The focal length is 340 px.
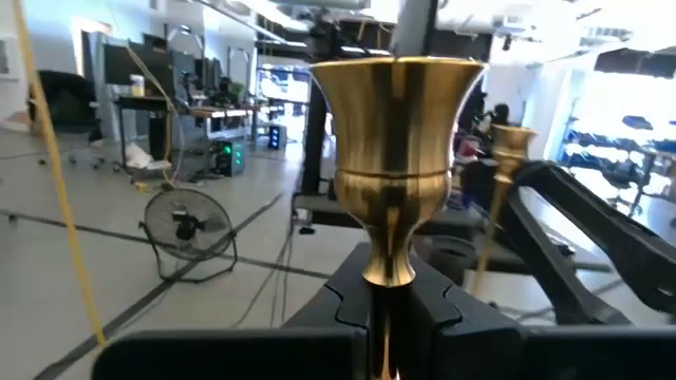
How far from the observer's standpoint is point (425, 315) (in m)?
0.06

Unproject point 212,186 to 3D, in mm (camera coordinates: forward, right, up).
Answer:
(3998, -1500, 81)

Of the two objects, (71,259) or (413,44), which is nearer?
(413,44)

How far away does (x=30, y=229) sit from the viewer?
2543 mm

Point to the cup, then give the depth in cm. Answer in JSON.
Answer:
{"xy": [396, 138], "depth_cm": 6.9}

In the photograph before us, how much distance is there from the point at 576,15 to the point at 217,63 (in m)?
4.83

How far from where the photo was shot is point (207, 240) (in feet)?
7.48

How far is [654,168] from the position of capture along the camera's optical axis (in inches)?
166.61

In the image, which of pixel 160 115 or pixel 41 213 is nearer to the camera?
pixel 41 213

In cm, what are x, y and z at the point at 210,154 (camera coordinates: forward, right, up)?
(447.7, -170.8, 50.6)

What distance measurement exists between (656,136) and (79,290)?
6142mm

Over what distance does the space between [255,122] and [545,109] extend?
4231 millimetres

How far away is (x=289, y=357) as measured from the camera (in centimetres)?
3.6

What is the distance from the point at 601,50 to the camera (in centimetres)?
455.7

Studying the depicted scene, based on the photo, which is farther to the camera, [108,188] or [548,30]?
[548,30]

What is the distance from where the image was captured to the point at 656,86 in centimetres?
433.8

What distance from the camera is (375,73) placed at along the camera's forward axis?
6.4cm

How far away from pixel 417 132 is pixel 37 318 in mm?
2318
